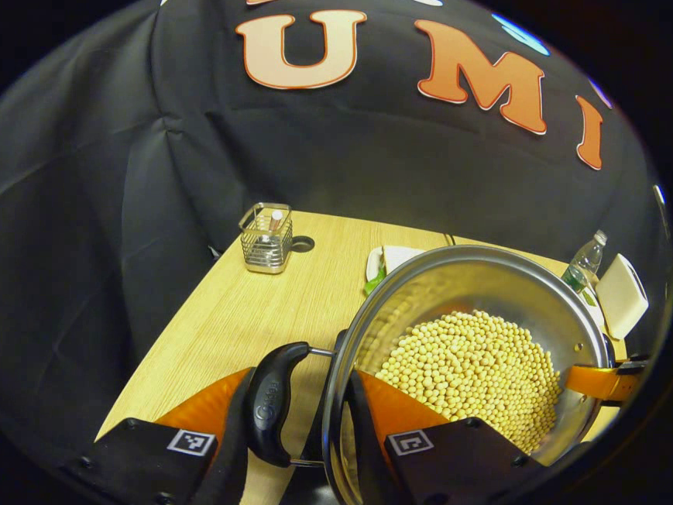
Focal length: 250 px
the steel pot located at (424, 294) z-depth: 199 mm
point (310, 287) to the steel pot located at (424, 294) straight line: 243 mm
closer to camera (point (406, 334) vs point (310, 287)): point (406, 334)
